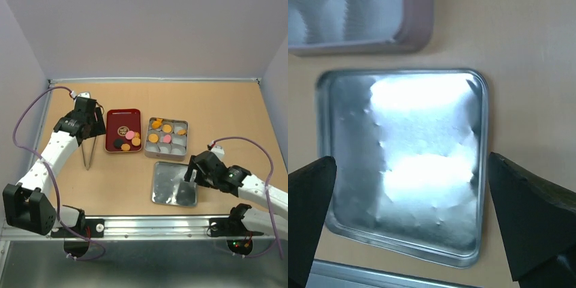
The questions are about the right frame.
Q1. By how much should the gripper move forward to bring its tips level with the lid at (x=405, y=166)?
A1. Approx. 6.4 centimeters.

Q2. How much further along its pointing direction must the tool tip go to reach the level of the tin at (x=412, y=26)?
A2. 11.2 centimeters ahead.

Q3. Give me the side offset to the lid at (x=405, y=166), measured from the fingertips.
A3. Around 0.9 centimeters to the left.

